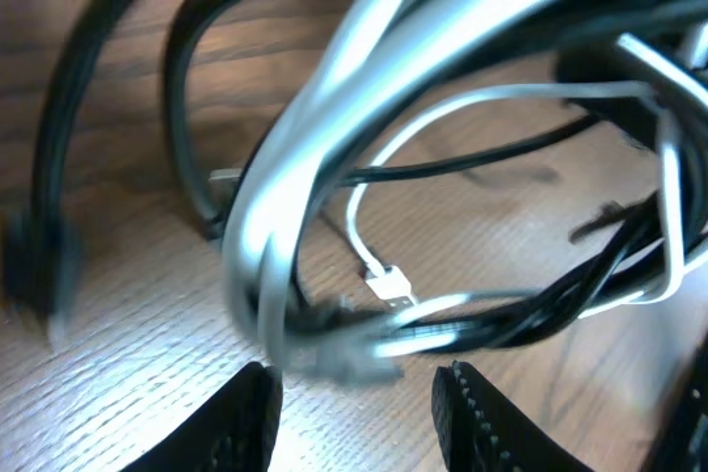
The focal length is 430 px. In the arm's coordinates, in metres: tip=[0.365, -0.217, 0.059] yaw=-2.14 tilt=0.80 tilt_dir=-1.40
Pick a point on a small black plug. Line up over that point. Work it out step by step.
Small black plug: pixel (41, 244)
Going straight down, the gripper lands at: (240, 338)
Gap right in the picture ~ -0.058 m
Gap up in the picture ~ 0.032 m
Picture right, in the arm's axes = (cos(yaw), sin(yaw)) = (cos(-2.14), sin(-2.14)) = (-0.539, -0.842)
Picture up, in the arm's axes = (-sin(yaw), cos(yaw)) = (0.842, -0.539)
Move = gap right * picture right + gap up * picture up = -0.058 * (-0.539, -0.842) + 0.032 * (0.842, -0.539) = (0.058, 0.032) m
New position = tip + move = (0.365, -0.217) + (0.058, 0.032) = (0.423, -0.185) m
Length of the move = sqrt(0.058**2 + 0.032**2) = 0.066 m
Already lined up (within 0.02 m)? 0.066 >= 0.02, so no
